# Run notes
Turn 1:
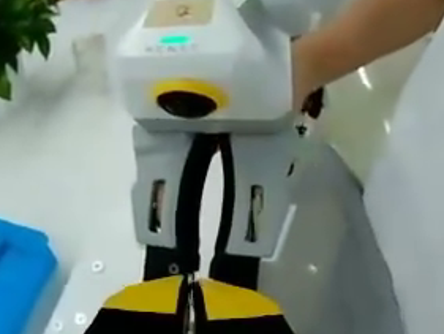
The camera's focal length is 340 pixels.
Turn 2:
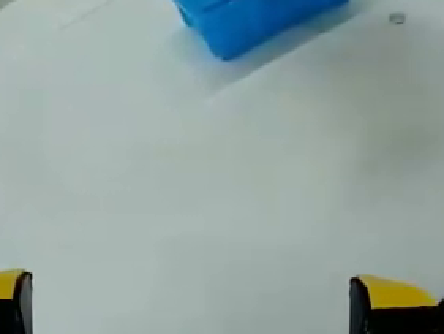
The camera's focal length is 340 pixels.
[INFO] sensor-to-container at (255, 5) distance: 25.4 cm
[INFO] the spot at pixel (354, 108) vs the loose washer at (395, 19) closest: the spot at pixel (354, 108)
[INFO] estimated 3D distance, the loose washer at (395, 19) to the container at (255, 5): 13.2 cm
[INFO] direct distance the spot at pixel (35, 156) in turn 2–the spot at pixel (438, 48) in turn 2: 38.3 cm
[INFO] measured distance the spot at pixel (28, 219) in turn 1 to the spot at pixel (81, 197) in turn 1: 9.2 cm
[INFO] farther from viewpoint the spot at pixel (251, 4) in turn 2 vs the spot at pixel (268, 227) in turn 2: the spot at pixel (251, 4) in turn 2
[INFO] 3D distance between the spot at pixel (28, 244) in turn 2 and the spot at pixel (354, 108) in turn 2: 27.0 cm
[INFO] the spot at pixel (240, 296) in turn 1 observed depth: 9.8 cm
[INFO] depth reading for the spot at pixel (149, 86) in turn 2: 30.2 cm
